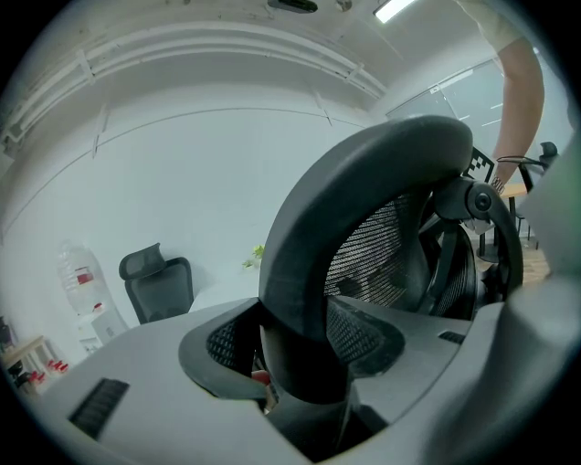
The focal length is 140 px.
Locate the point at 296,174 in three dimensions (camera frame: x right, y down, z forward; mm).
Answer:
(56, -544, 1247)

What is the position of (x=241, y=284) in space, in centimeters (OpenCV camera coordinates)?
(-28.1, 30.1, 75.0)

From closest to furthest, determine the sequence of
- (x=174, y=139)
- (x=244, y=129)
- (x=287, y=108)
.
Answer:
(x=174, y=139) < (x=244, y=129) < (x=287, y=108)

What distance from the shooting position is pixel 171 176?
0.80 metres

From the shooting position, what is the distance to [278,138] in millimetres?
1193

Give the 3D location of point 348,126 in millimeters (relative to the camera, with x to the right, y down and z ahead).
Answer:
(884, -1618, 1711)

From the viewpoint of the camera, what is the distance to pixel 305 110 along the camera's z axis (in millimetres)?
1385

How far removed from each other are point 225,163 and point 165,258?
0.84 metres

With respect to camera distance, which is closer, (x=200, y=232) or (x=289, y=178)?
(x=200, y=232)

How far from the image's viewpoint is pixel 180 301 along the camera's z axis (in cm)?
66.9

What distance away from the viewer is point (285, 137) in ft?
4.03

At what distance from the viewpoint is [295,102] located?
4.380ft

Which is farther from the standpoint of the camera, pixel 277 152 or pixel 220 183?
pixel 277 152

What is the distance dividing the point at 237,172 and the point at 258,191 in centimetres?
23.1

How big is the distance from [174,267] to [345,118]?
9.050 ft

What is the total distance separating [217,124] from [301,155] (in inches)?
32.97

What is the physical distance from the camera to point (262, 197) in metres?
1.10

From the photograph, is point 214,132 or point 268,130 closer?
point 214,132

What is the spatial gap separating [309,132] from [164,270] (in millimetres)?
1843

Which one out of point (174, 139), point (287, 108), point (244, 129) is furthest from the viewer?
point (287, 108)

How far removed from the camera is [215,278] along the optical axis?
2.948ft

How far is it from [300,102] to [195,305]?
7.417 ft

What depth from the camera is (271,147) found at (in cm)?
115.9
